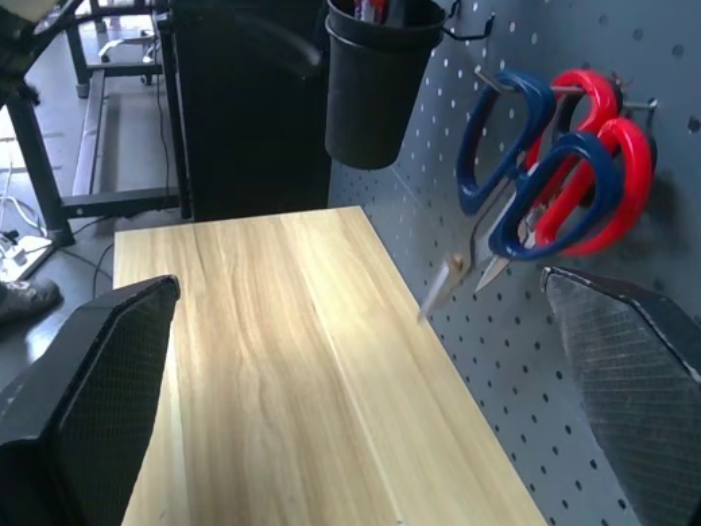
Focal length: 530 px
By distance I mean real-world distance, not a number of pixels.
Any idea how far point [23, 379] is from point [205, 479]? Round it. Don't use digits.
Twelve inches.
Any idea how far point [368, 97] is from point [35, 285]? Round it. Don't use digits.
Fifty-two inches.
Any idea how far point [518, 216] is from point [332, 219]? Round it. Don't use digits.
Fifteen inches.
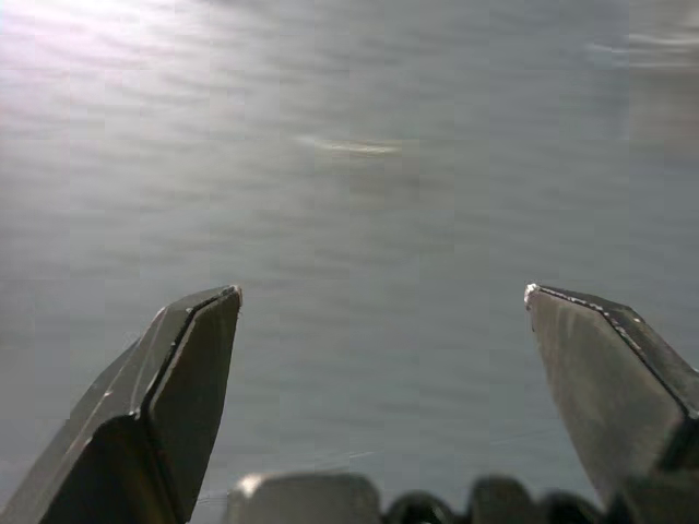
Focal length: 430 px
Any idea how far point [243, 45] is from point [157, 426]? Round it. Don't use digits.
Eight inches.
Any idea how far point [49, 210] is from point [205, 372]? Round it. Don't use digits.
Seven inches.
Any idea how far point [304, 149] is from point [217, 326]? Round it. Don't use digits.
Six inches.
